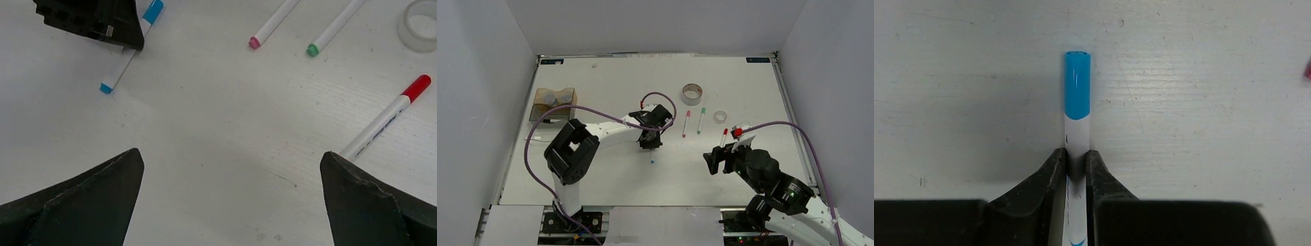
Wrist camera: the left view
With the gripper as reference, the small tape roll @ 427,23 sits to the right.
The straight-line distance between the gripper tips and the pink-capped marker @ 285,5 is 26 cm.
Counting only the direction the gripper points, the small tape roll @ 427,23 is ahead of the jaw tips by 21 cm.
